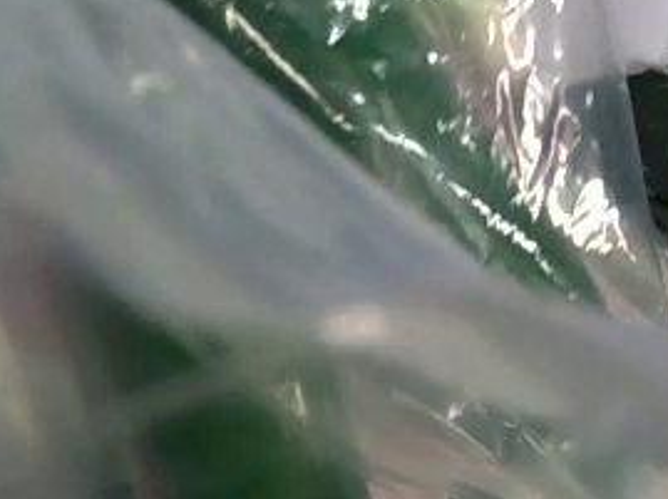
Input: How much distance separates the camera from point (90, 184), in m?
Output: 0.145m
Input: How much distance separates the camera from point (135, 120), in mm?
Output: 151mm
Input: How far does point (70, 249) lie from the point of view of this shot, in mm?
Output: 141mm
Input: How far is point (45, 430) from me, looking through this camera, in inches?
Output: 5.4in
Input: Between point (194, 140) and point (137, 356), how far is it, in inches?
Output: 1.4in
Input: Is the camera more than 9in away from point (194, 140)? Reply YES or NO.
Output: NO
